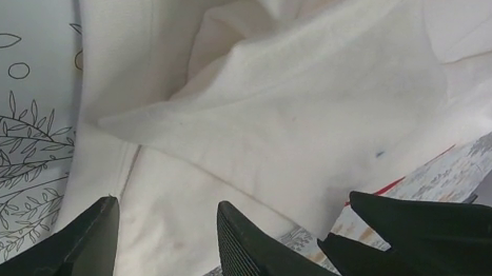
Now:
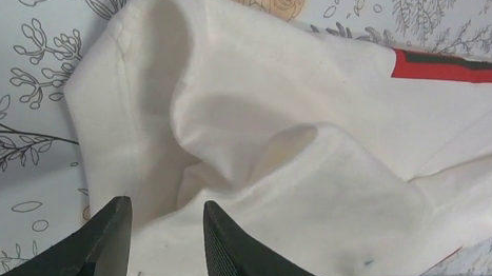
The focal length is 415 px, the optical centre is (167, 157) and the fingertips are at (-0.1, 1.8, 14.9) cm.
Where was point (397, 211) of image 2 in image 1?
[417, 96]
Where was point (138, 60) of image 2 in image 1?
out of view
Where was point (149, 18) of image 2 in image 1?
out of view
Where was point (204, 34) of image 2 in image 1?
out of view
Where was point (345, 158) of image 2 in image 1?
[403, 13]
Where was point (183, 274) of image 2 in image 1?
[189, 148]
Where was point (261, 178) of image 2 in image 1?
[314, 18]
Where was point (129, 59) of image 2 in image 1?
out of view
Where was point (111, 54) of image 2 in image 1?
out of view
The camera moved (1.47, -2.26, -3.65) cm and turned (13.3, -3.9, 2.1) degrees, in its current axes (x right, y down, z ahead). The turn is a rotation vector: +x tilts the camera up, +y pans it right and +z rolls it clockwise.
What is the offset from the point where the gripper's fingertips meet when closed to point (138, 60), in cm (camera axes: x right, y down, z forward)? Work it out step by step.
In image 1: out of view, so can't triangulate
Depth ~ 15.1 cm
Right of the camera = (x - centre x) * depth / focal length = (138 - 167) * 15.1 / 415 = -1.1 cm
Down from the camera = (y - centre y) * depth / focal length = (60 - 157) * 15.1 / 415 = -3.5 cm
From the fingertips = (right, down, depth) - fingertips = (-1.1, -3.5, 15.1) - (-0.1, 1.8, 14.9) = (-1.0, -5.3, 0.2) cm
Between the fingers? no
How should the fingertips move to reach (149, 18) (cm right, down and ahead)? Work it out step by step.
In image 1: out of view, so can't triangulate
Depth ~ 14.3 cm
Right of the camera = (x - centre x) * depth / focal length = (149 - 167) * 14.3 / 415 = -0.6 cm
Down from the camera = (y - centre y) * depth / focal length = (18 - 157) * 14.3 / 415 = -4.8 cm
From the fingertips = (right, down, depth) - fingertips = (-0.6, -4.8, 14.3) - (-0.1, 1.8, 14.9) = (-0.5, -6.6, -0.6) cm
Between the fingers? no
